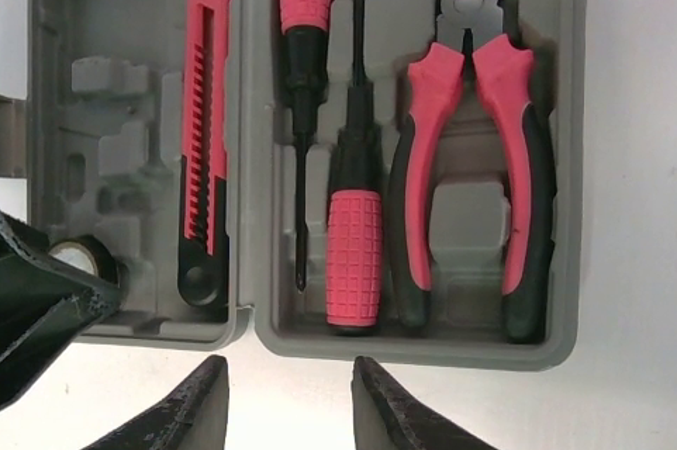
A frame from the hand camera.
Relative to the end effector, the red-and-black cutter at (x=470, y=34) falls on the right.
The grey moulded tray at (x=99, y=118) is positioned to the gripper's left.
Along where the gripper points, the separation between its tips and the grey moulded tray at (x=99, y=118) is 16.5 cm.
Counting only the direction the gripper points, the red-and-black cutter at (x=470, y=34) is ahead of the jaw tips by 12.1 cm.
